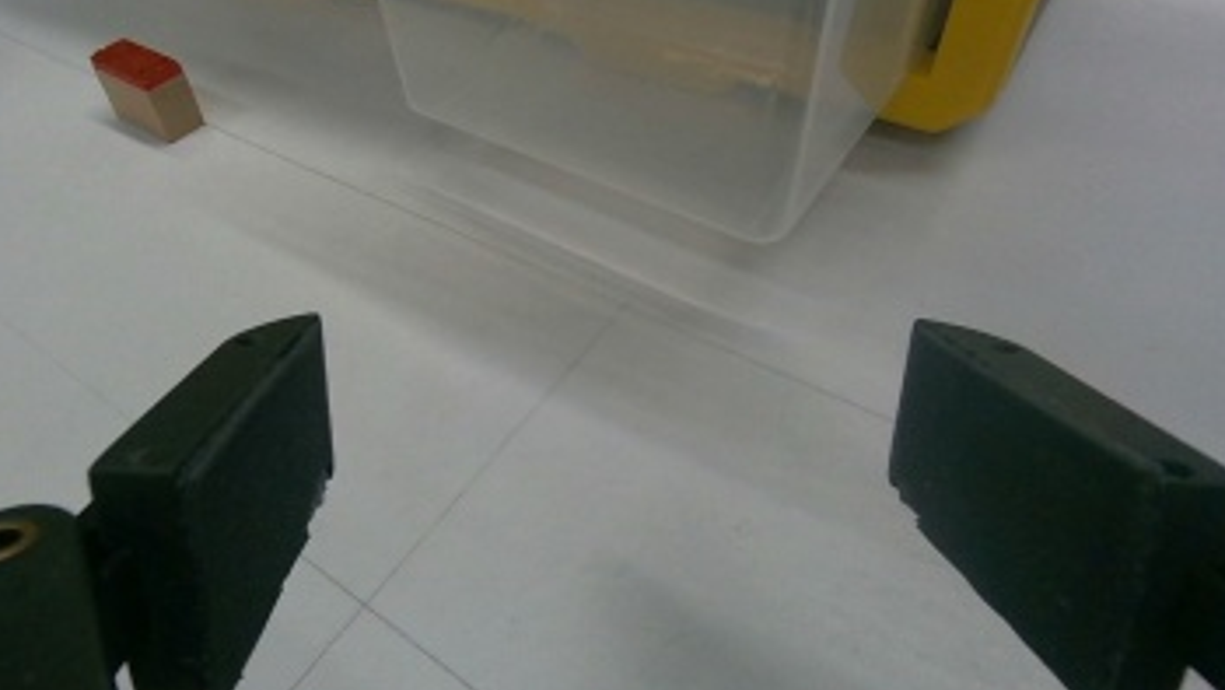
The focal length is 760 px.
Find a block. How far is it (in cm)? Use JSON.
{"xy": [148, 85], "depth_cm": 24.7}
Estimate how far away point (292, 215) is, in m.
0.232
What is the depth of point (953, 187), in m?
0.214
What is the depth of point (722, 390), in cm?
17.4
